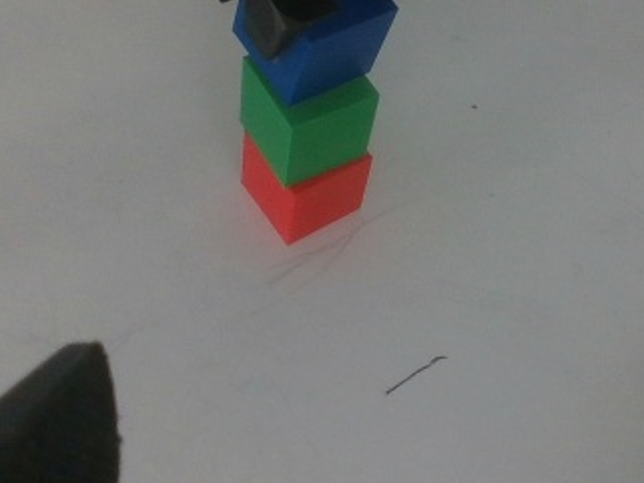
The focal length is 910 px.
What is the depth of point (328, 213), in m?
0.52
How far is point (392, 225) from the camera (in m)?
0.54
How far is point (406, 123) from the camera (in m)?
0.58
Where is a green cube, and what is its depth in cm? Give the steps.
Pixel: (309, 135)
Endpoints: (242, 118), (367, 138)
Size in pixels = √((367 − 242)² + (138 − 118)²) = 127 px
Physical size ≈ 6.6 cm
Distance = focal length × physical size / size in pixels = 910 × 6.6 / 127 = 47.3 cm
